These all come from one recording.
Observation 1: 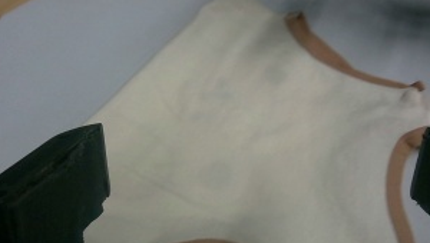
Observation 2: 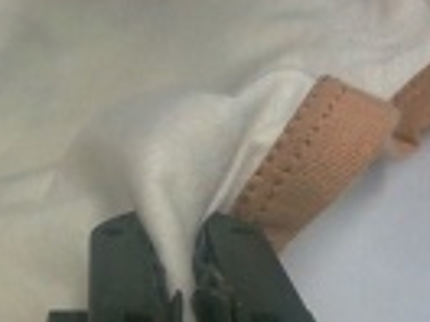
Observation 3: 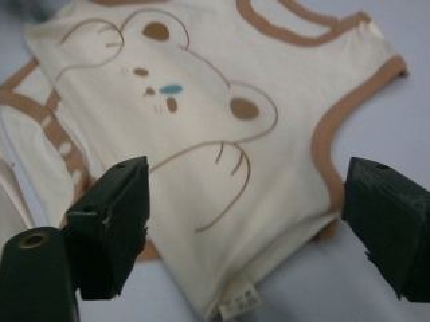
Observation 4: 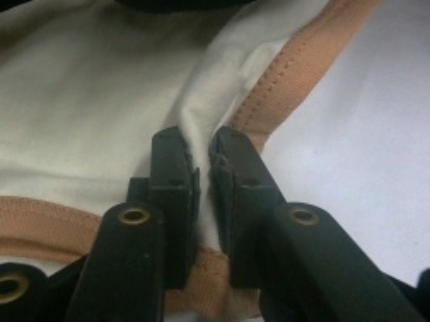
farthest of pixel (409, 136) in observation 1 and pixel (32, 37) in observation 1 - pixel (32, 37) in observation 1
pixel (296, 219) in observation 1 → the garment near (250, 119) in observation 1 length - 8 cm
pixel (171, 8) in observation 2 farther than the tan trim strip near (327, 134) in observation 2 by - 10 cm
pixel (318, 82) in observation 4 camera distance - 11 cm
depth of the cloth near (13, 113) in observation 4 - 11 cm
